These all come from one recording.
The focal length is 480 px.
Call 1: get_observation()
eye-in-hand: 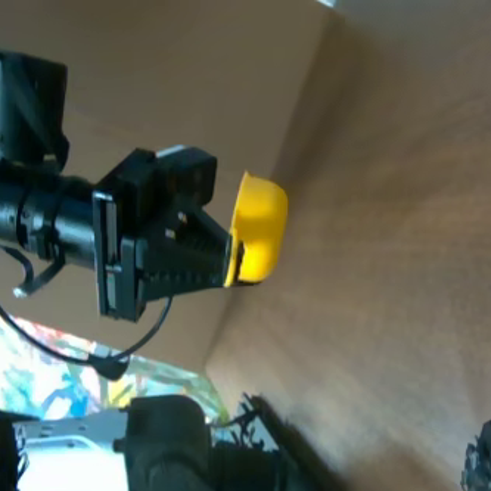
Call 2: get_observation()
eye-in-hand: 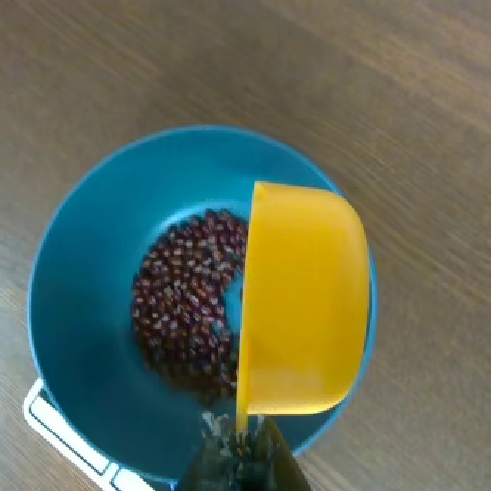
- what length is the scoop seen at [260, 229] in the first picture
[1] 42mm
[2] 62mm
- 2
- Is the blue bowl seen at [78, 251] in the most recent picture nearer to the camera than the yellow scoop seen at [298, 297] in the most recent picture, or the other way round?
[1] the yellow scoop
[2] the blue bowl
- 1
